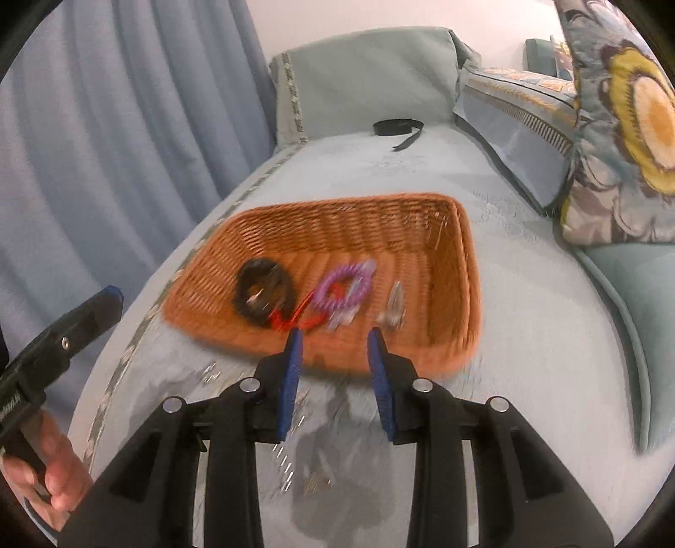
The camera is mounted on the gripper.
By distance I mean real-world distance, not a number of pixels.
The distance separating pixel [529, 178] and pixel [455, 391] is roughly 39.3cm.
The distance separating pixel [198, 361] and pixel [468, 89] is roughly 103.7cm.
The distance separating pixel [492, 320] and pixel [403, 362] is roughly 16.1cm.
Between pixel [468, 89] and pixel [455, 391], the lens is nearest to pixel [455, 391].
Comparing pixel [403, 362] and pixel [198, 361], the more distant object is pixel [198, 361].
By my estimate, pixel [492, 320] is 20.5cm from the camera.
Of pixel [535, 329] and pixel [529, 178], the camera is closer to pixel [535, 329].
